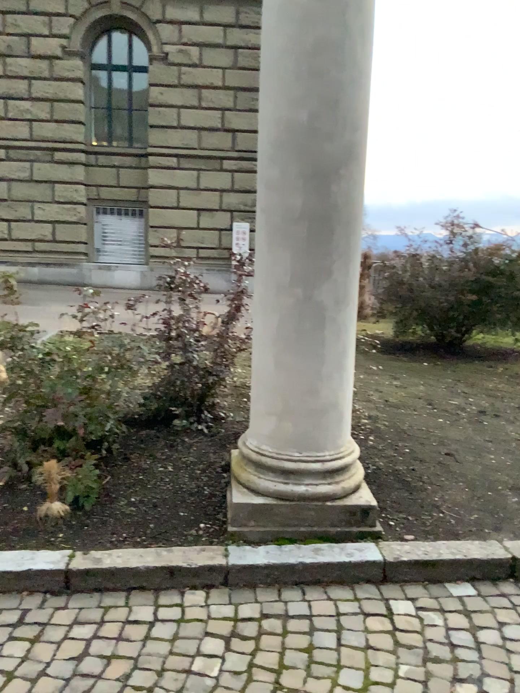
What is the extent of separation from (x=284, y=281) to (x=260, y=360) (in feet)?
1.34

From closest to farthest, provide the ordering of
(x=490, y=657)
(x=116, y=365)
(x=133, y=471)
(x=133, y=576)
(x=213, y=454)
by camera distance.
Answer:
(x=490, y=657)
(x=133, y=576)
(x=116, y=365)
(x=133, y=471)
(x=213, y=454)

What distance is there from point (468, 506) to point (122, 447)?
6.79 ft

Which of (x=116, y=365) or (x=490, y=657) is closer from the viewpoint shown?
(x=490, y=657)

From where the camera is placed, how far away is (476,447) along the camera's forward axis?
12.7 feet

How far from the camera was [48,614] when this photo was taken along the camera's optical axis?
90.1 inches

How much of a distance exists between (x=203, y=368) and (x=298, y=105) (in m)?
1.98

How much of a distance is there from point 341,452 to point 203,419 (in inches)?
52.0

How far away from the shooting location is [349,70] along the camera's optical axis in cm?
258

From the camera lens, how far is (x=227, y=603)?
2393 millimetres

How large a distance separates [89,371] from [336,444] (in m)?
1.35

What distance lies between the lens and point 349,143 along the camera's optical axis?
2.63 m

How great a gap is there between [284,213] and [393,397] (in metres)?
2.64

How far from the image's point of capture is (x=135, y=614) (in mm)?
2312

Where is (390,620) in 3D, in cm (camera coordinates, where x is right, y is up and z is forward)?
(53, -114, 232)

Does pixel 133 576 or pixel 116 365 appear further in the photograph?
pixel 116 365

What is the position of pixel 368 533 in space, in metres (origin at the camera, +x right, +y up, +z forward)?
(0.53, -0.95, 2.79)

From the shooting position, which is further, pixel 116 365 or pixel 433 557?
pixel 116 365

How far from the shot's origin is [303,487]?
278 cm

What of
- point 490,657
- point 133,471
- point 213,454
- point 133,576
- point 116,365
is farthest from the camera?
point 213,454

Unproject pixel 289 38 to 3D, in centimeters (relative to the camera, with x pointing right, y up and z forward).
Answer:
(14, 132, 252)

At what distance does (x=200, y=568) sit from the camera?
2555 millimetres

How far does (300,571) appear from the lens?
258 centimetres
